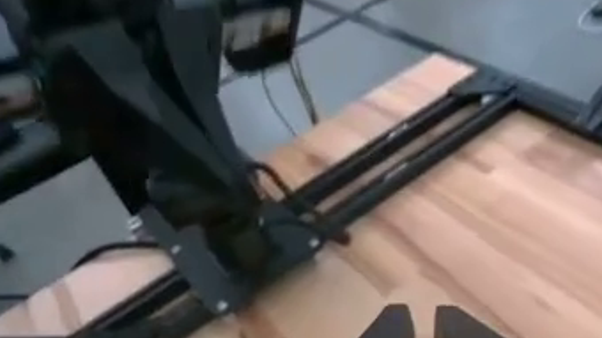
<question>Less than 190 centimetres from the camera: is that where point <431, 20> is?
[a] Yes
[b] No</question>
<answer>b</answer>
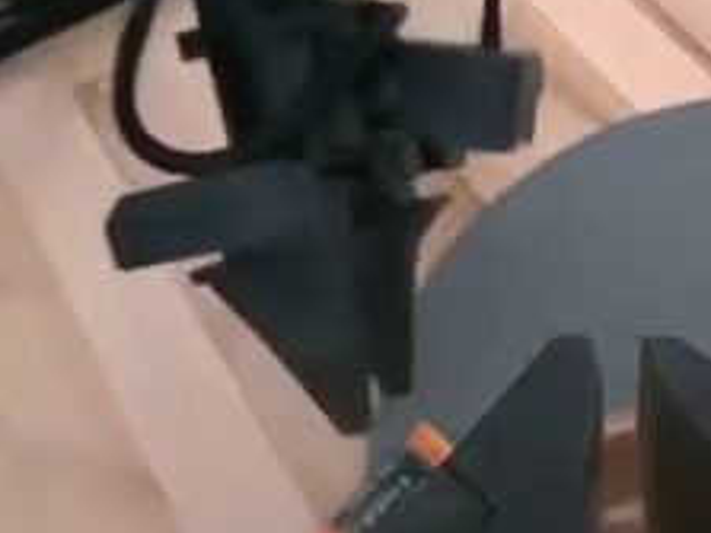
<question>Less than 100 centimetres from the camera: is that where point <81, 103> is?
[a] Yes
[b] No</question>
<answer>a</answer>
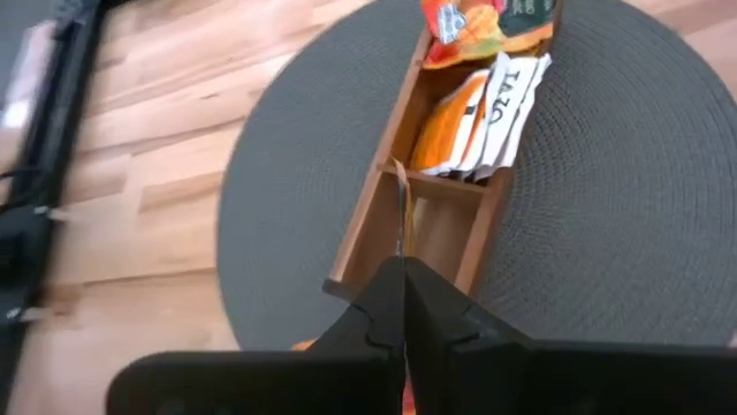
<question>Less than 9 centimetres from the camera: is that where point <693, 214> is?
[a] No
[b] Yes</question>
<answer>a</answer>
